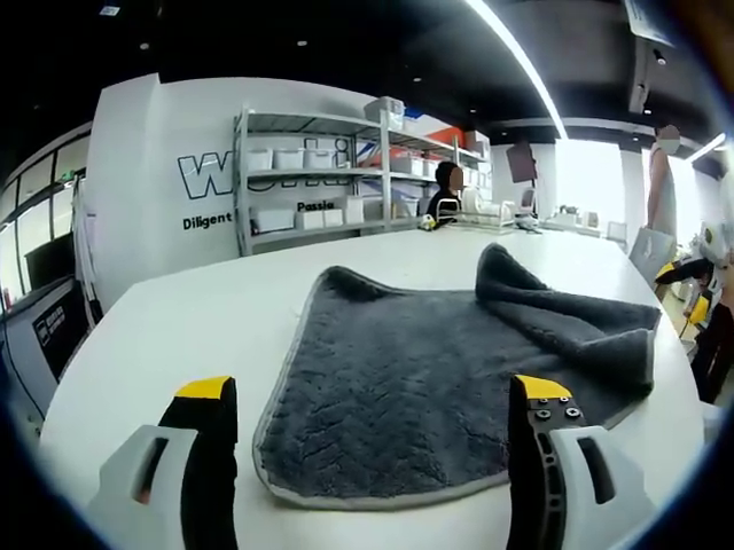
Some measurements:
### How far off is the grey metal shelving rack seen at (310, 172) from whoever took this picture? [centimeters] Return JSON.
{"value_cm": 211.8}

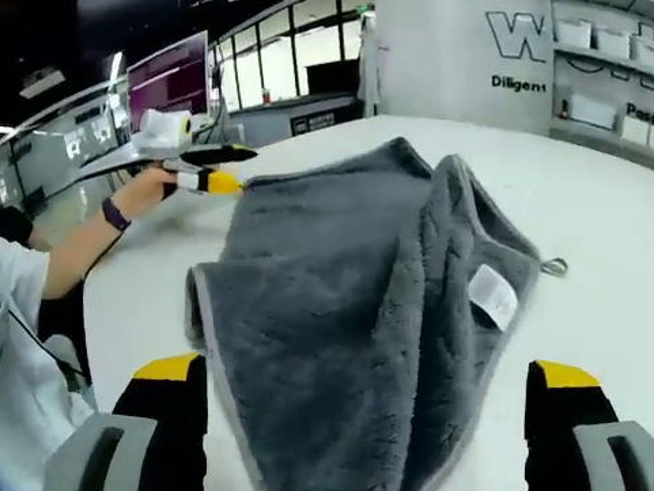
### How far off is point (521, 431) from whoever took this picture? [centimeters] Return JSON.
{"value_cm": 12.9}

